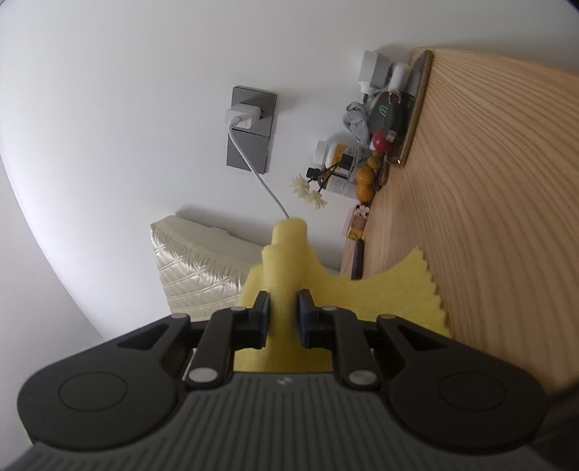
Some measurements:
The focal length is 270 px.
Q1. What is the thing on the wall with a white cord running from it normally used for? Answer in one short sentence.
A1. It supplies electricity to devices that are plugged into it.

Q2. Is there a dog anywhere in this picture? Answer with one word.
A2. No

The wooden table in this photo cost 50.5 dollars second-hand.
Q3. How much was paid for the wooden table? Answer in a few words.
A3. 50.5 dollars

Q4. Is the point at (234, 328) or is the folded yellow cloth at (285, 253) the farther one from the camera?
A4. The folded yellow cloth at (285, 253)

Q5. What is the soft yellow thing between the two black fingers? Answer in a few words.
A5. A yellow cloth

